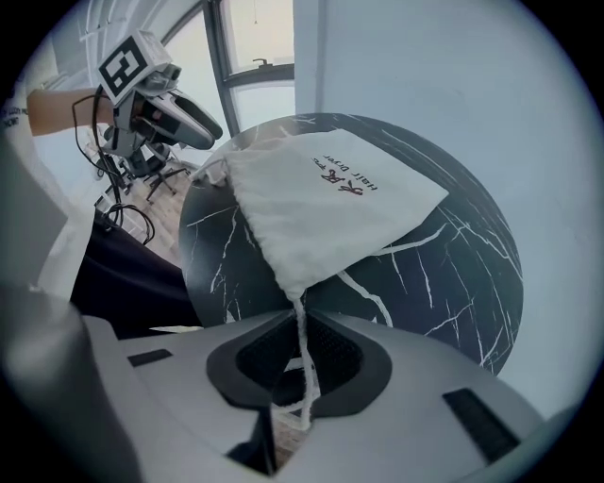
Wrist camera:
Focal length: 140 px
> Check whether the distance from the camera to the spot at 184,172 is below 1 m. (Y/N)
N
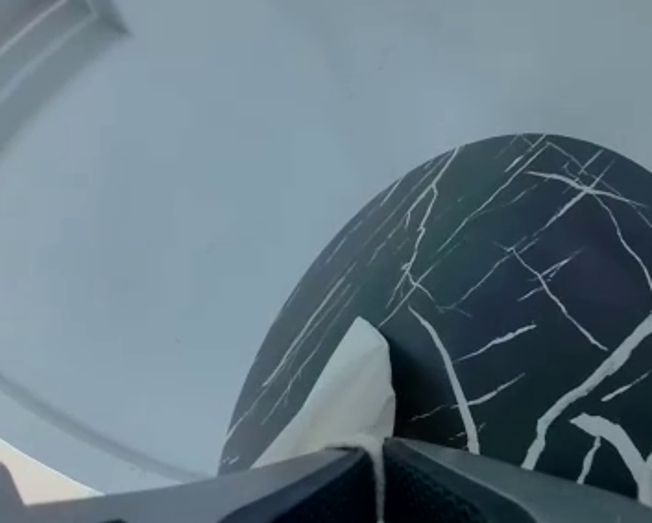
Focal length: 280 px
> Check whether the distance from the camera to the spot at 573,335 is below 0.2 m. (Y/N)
Y
